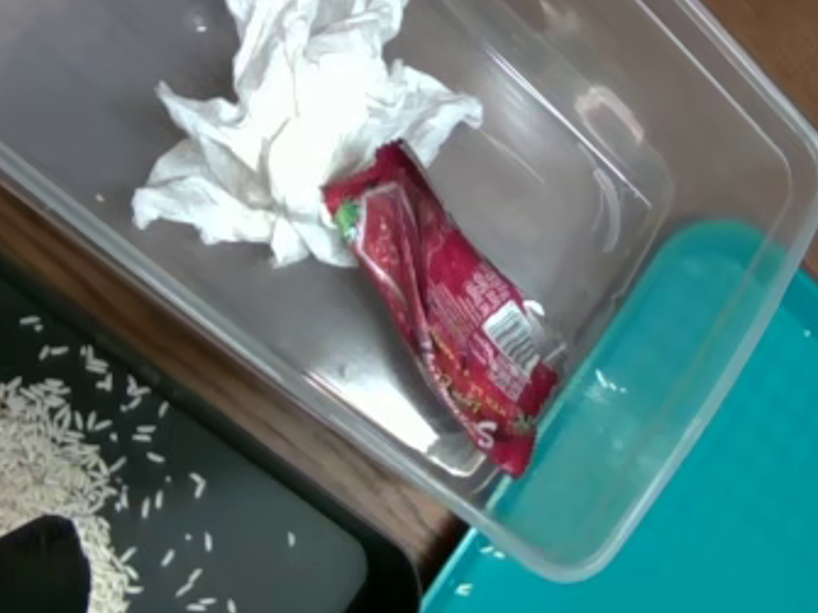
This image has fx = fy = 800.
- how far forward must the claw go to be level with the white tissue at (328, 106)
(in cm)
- about 20.4 centimeters
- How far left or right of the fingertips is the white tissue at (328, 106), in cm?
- left 4.9 centimeters
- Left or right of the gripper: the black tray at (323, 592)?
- left
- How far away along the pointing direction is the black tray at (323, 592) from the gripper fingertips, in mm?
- about 159 millimeters
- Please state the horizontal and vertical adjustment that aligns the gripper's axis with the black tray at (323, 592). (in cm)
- left 5.8 centimeters and down 17.9 centimeters
